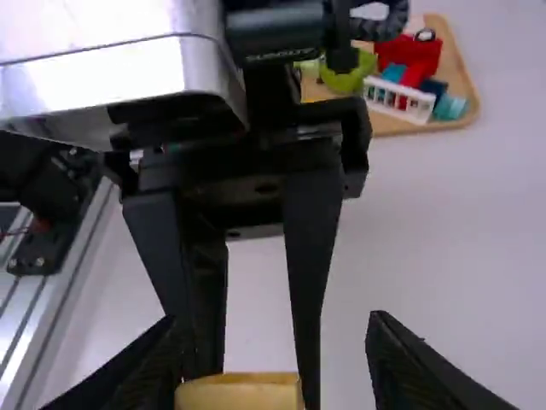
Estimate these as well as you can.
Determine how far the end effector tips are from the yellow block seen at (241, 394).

The yellow block seen at (241, 394) is 0.019 m away.

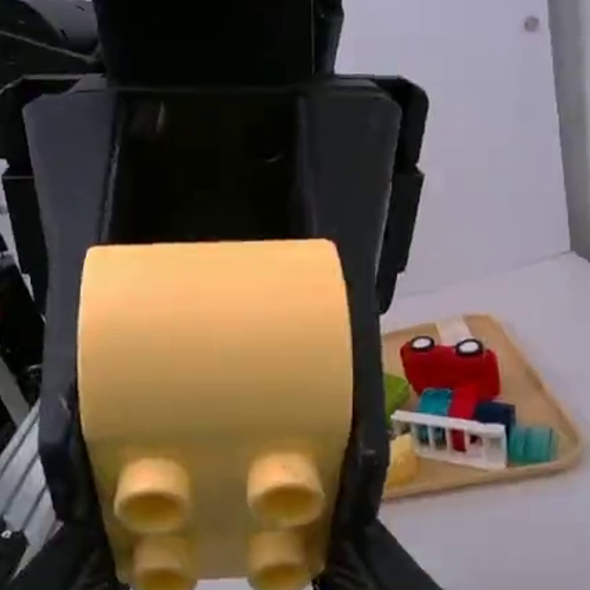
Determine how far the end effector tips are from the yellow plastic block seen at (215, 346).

The yellow plastic block seen at (215, 346) is 0.044 m away.

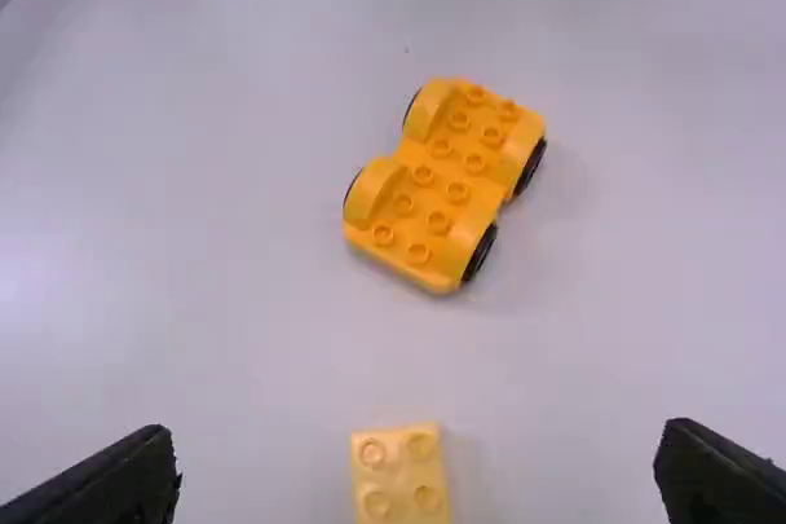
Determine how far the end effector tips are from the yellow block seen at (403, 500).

The yellow block seen at (403, 500) is 0.092 m away.

